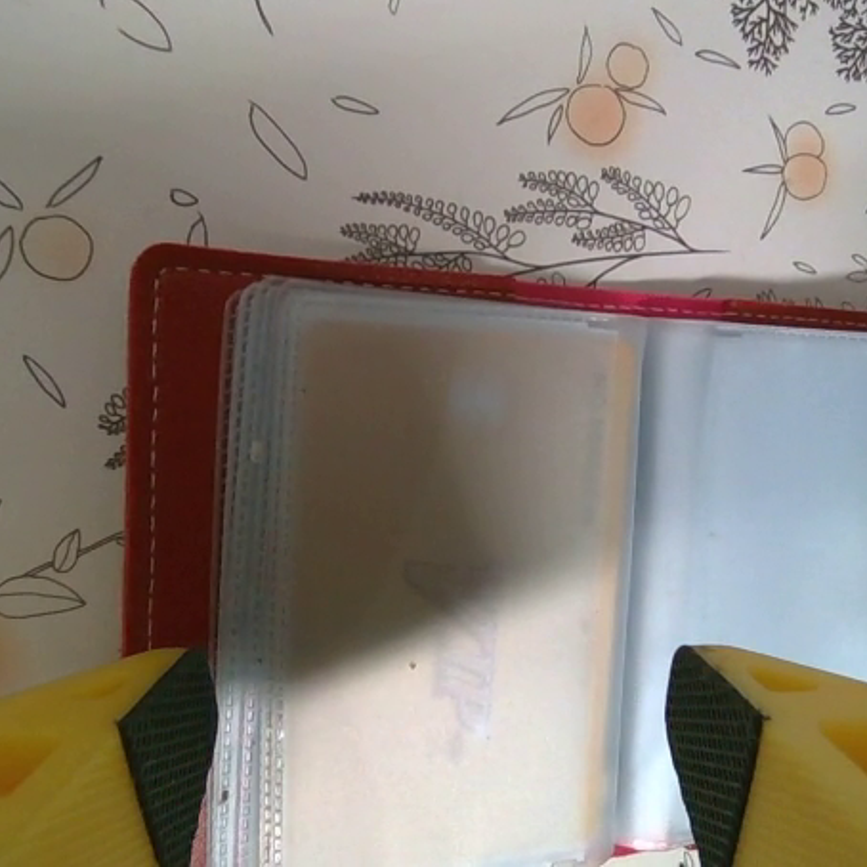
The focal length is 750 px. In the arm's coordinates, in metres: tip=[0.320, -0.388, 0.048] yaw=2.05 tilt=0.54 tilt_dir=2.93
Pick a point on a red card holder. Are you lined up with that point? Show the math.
Red card holder: pixel (184, 285)
Going straight down, the gripper lands at: (398, 638)
Gap right in the image ≈ -0.028 m
Gap up in the image ≈ 0.052 m
Image right, in the arm's axes = (cos(yaw), sin(yaw)) = (cos(2.05), sin(2.05)) = (-0.461, 0.887)
Image up, in the arm's axes = (-sin(yaw), cos(yaw)) = (-0.887, -0.461)
Move = gap right × image right + gap up × image up = -0.028 × (-0.461, 0.887) + 0.052 × (-0.887, -0.461) = (-0.033, -0.049) m
Goal = tip + move = (0.320, -0.388) + (-0.033, -0.049) = (0.287, -0.437) m
Length of the move = √((-0.033)² + (-0.049)²) = 0.059 m
Lined up (within 0.02 m)? 0.059 ≥ 0.02, so no
